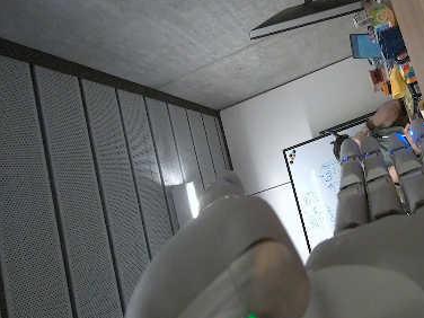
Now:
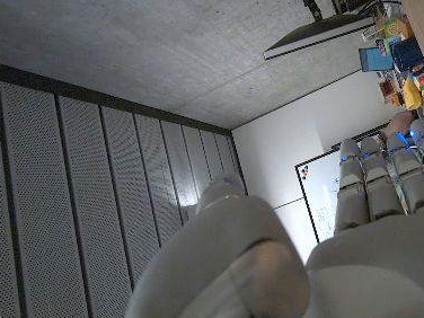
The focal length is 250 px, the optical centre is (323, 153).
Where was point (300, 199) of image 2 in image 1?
[286, 183]
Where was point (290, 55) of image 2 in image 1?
[280, 37]
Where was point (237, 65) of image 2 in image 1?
[225, 44]
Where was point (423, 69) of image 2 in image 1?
[407, 58]
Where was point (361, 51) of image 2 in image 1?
[352, 36]
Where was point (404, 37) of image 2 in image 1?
[391, 25]
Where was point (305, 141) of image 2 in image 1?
[294, 125]
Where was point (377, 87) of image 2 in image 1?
[367, 74]
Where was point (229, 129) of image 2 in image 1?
[217, 109]
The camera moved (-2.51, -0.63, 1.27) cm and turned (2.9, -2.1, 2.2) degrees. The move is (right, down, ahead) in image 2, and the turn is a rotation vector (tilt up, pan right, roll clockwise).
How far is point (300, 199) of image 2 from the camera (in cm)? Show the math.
In image 1: (286, 183)
Lens distortion: small
Corrected for the turn = (286, 183) rotated by (-2.9, 2.1, -2.2) degrees = (296, 197)
Parallax in x = 296 − 300 = -4 px, too small to triangulate
Estimated depth ≈ 243.3 cm
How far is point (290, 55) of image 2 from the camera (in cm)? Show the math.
In image 1: (280, 37)
Lens distortion: small, but non-square pixels can throw off triangulation
Estimated depth ≈ 184.0 cm
